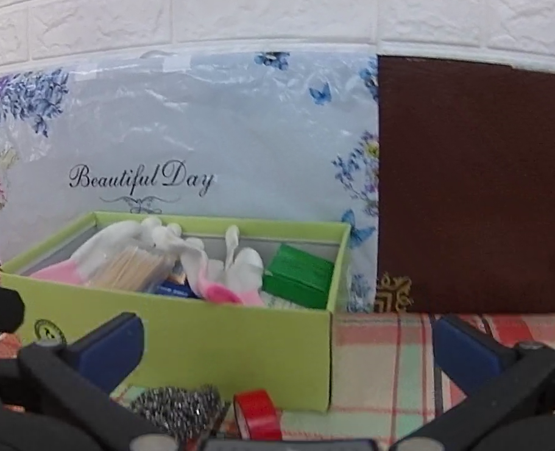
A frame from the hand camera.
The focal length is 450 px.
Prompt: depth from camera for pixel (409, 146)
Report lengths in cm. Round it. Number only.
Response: 38

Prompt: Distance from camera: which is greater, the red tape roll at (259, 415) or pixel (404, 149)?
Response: pixel (404, 149)

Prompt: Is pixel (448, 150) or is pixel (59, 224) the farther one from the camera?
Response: pixel (59, 224)

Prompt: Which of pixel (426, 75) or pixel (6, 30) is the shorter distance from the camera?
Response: pixel (426, 75)

